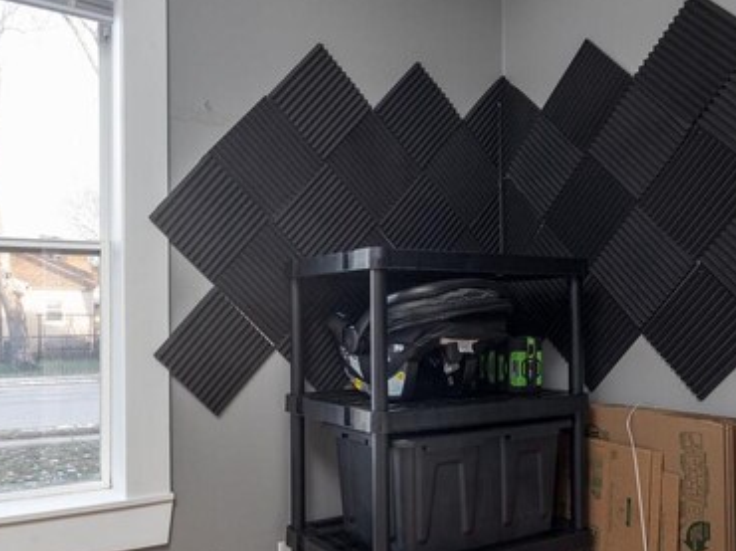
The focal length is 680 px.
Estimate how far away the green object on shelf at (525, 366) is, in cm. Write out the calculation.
Opposite edges: (525, 336), (525, 389)
True size ~ 17.3 cm
Apparent size = 389 - 336 = 53 px
Depth = focal length * true size / apparent size = 680 * 17.3 / 53 = 222.0 cm
